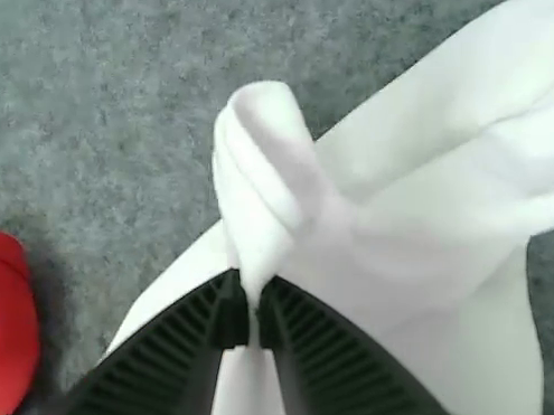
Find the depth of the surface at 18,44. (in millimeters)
268 mm
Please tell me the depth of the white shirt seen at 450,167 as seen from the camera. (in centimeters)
17.0 cm
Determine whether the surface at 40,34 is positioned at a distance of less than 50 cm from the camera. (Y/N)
Y
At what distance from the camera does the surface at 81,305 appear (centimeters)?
21.3 cm
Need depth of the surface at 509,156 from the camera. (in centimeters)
16.7 cm
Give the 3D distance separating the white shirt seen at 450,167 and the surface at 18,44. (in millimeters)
231 mm
